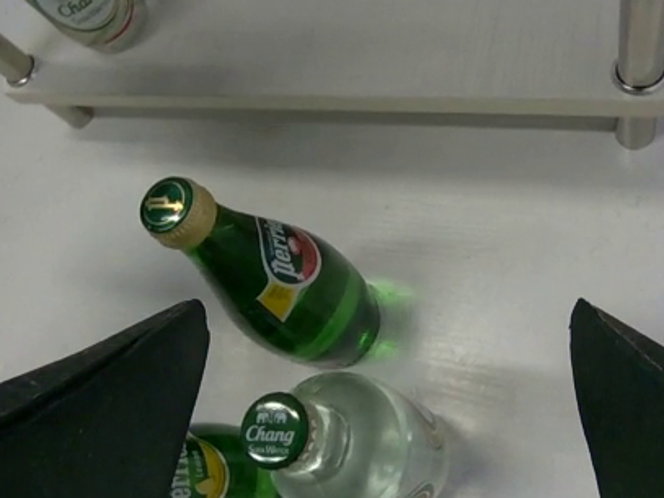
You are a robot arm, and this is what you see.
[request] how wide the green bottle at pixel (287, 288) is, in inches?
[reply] 2.0in.
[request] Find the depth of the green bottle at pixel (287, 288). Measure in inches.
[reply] 12.1in.
